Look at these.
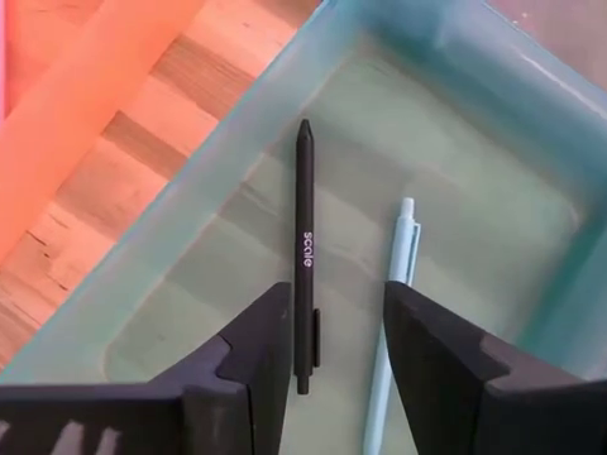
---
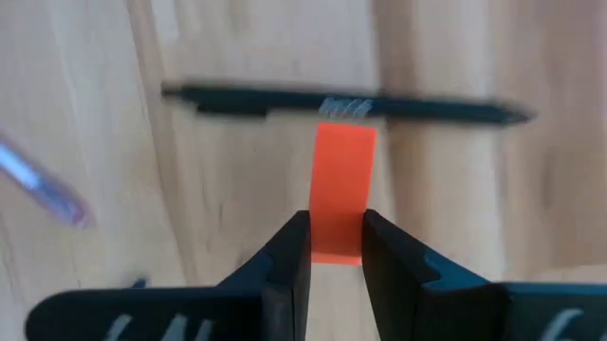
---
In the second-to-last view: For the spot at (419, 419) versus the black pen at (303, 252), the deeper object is the black pen at (303, 252).
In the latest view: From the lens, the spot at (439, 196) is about 13 cm away.
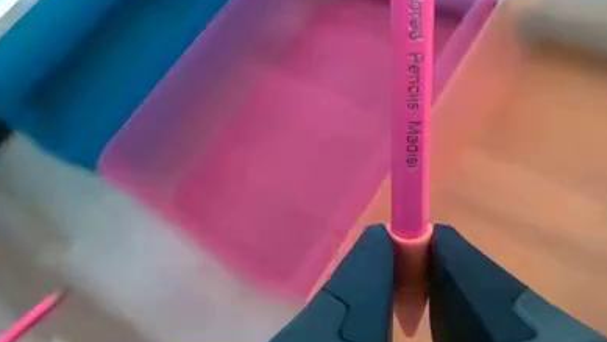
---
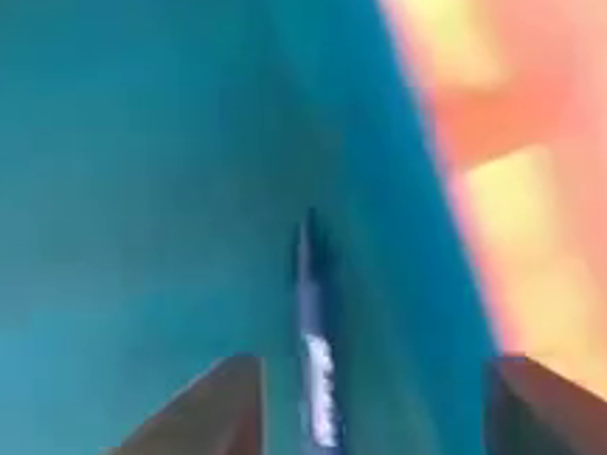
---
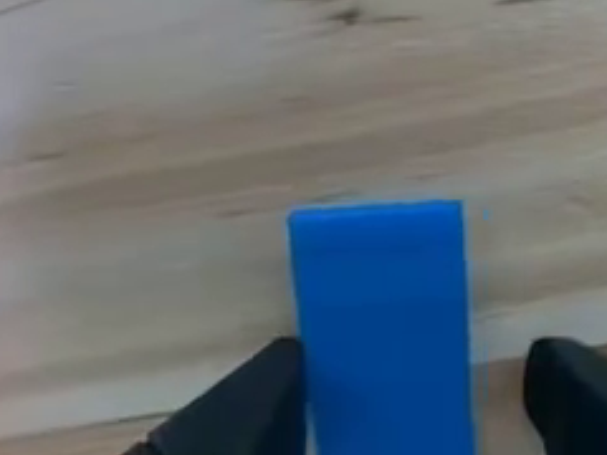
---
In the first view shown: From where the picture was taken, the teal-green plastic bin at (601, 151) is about 21 cm away.
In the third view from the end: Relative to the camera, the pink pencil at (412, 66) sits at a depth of 9 cm.
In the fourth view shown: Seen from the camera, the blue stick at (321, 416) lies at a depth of 20 cm.
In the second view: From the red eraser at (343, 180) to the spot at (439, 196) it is 6 cm.
